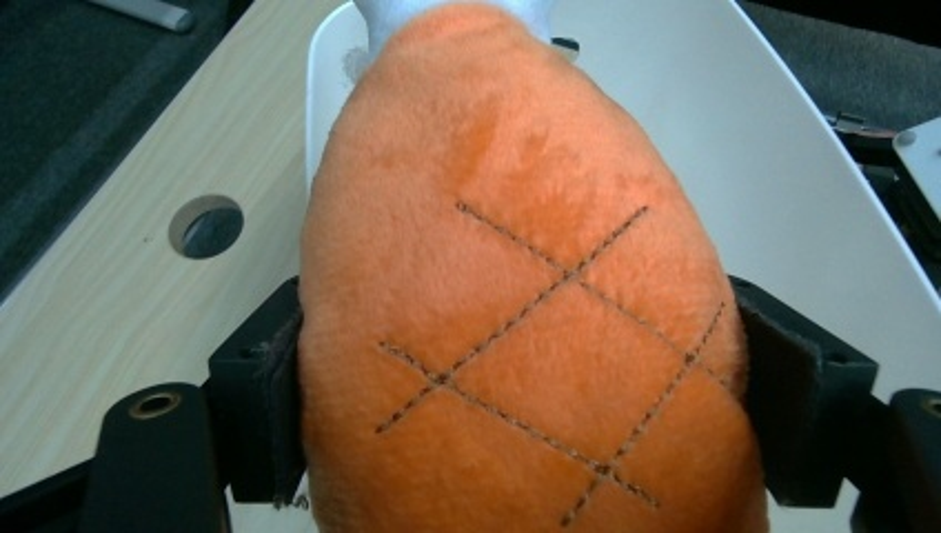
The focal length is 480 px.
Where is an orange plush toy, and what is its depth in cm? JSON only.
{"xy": [524, 358], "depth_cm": 6.3}
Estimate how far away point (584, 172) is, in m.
0.07
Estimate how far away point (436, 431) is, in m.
0.06
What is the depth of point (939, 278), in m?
0.25
